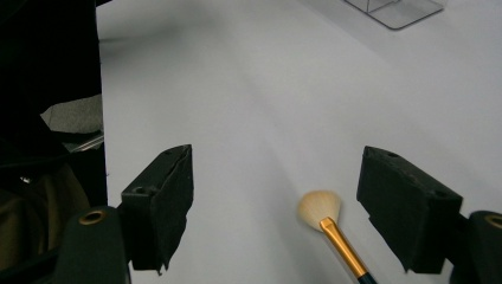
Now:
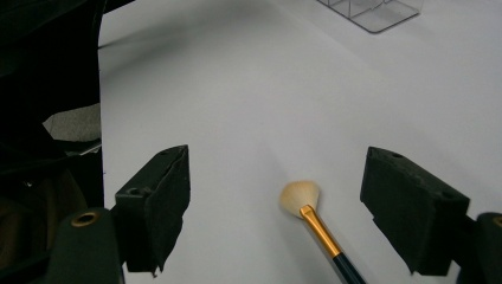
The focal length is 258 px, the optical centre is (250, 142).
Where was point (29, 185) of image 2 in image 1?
[26, 181]
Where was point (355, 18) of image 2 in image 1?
[374, 13]
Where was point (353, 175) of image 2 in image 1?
hidden
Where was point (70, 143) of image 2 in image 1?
[69, 135]
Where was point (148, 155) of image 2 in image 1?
[154, 156]
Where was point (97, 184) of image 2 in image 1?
[99, 181]
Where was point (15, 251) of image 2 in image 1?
[15, 252]
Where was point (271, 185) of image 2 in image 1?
[287, 193]
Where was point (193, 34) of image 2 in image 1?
[200, 27]
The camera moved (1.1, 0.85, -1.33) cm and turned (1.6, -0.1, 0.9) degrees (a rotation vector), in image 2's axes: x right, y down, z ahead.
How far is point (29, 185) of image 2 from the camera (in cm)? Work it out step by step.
Match in image 1: (26, 181)
Lens distortion: small
Corrected for the turn = (26, 181) rotated by (-1.6, 0.1, -0.9) degrees = (26, 192)
Parallax in y = 192 - 185 = 7 px, too small to triangulate
Depth ~ 36.3 cm
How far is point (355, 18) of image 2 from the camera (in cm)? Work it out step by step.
Match in image 1: (374, 13)
Lens distortion: small
Corrected for the turn = (374, 13) rotated by (-1.6, 0.1, -0.9) degrees = (371, 20)
Parallax in x = 371 - 355 = 16 px
Pixels from centre = 371 - 250 = 121 px
Depth = (focal length * move right - pixels from centre * move ahead) / parallax = (258 * 1.1 - 121 * (-1.33)) / 16 = (283.8 - (-160.93)) / 16 = 444.73 / 16 = 27.8 cm
